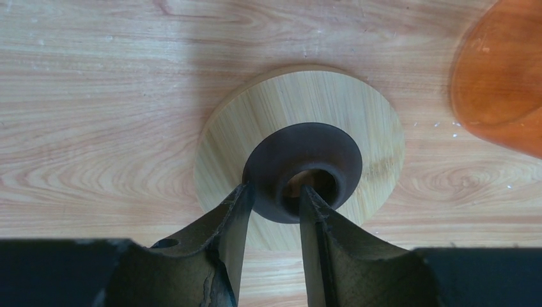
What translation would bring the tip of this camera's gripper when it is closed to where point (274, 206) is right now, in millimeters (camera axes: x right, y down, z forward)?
(1, 10, 3)

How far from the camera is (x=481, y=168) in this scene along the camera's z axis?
19.3 cm

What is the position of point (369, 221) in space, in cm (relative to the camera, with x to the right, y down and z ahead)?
(6.9, 4.8, 20.2)

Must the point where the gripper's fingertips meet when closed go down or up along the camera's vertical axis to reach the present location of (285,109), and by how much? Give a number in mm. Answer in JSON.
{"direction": "up", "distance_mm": 40}

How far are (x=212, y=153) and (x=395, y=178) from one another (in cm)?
11.0

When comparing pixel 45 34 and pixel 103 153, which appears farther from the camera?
pixel 103 153

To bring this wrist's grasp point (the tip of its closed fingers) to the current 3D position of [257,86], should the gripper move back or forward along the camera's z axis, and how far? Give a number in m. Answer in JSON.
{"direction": "back", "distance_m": 0.022}

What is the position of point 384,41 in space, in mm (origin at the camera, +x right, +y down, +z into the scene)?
(53, -56, 135)

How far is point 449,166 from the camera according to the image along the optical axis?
7.34 inches

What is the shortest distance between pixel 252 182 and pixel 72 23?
103 mm

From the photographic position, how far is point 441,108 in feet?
0.528

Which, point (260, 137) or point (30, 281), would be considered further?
point (260, 137)

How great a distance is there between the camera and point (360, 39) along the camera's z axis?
0.133 meters

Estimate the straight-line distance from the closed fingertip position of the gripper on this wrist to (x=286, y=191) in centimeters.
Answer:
0.7

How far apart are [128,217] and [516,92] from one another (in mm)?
241

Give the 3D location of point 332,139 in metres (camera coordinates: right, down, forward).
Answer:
(0.029, -0.009, 0.141)

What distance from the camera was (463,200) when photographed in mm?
208

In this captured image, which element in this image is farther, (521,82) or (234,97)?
(521,82)

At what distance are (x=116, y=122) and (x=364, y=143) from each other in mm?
128

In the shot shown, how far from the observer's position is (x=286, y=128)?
138 millimetres

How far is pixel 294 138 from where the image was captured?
137 millimetres

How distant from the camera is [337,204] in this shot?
15.9cm

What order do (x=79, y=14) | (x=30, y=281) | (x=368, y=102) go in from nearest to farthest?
(x=30, y=281), (x=79, y=14), (x=368, y=102)

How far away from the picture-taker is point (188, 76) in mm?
129

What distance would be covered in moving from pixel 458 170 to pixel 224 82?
168mm

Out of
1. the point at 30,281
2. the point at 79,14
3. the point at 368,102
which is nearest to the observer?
the point at 30,281

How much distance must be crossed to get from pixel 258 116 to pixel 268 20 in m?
0.043
